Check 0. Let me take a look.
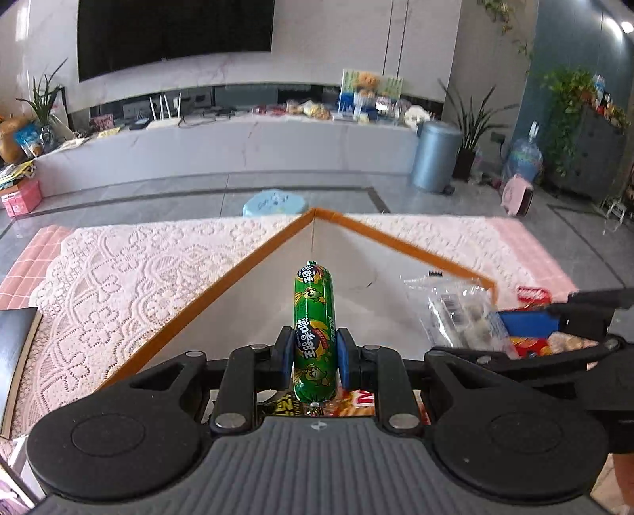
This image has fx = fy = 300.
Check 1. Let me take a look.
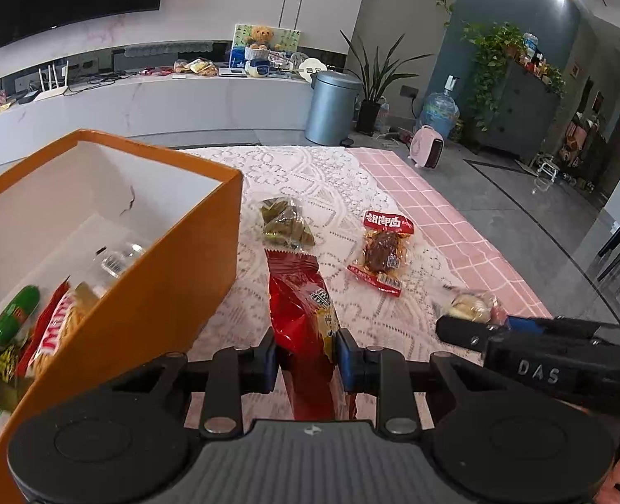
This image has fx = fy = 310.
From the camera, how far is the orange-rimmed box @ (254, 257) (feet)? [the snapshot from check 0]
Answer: 0.8 feet
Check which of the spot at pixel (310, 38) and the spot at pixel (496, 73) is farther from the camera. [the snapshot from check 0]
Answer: The spot at pixel (496, 73)
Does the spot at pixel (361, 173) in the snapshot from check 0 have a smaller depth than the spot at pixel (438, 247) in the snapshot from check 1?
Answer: No
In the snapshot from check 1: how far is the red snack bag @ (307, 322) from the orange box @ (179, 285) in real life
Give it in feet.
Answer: 0.3 feet
